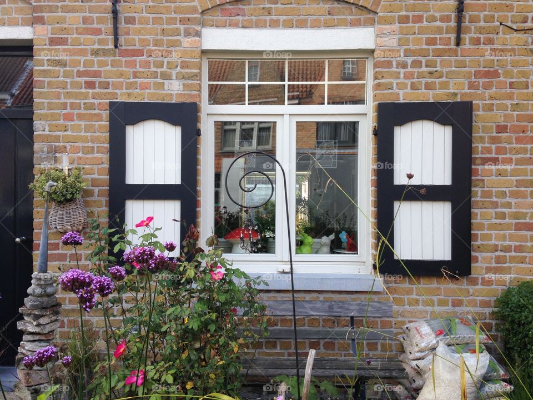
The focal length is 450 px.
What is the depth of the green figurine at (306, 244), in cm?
397.9
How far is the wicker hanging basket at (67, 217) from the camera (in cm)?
350.2
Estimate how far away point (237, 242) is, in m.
3.963
